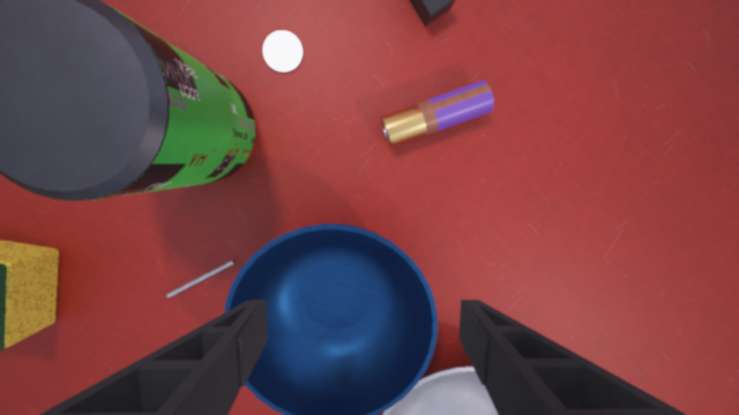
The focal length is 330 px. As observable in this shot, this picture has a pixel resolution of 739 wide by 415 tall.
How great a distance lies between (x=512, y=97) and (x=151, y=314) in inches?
11.82

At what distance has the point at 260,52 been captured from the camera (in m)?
0.216

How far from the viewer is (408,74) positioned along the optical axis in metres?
0.221

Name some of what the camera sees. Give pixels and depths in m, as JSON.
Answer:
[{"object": "can", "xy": [110, 106], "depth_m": 0.114}, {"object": "battery", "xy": [438, 113], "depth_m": 0.205}, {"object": "coin", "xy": [283, 51], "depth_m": 0.215}, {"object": "bowl", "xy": [337, 321], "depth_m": 0.240}]

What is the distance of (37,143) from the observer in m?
0.115

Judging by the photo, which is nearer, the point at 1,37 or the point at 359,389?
the point at 1,37

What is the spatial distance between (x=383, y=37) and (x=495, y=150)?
109 millimetres

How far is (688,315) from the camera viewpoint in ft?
0.831

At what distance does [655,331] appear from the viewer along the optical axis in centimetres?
25.4

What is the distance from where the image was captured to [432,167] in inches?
9.08

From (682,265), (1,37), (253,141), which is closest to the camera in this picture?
(1,37)

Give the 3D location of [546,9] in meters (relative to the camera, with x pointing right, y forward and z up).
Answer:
(0.118, 0.218, 0.132)

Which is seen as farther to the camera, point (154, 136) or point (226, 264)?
point (226, 264)

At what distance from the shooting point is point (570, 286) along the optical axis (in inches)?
9.71

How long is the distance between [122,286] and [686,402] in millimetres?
446

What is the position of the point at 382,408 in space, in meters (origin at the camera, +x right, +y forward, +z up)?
(0.008, 0.202, -0.124)

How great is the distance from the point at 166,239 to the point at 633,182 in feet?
1.106

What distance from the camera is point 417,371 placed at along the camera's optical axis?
20.1cm
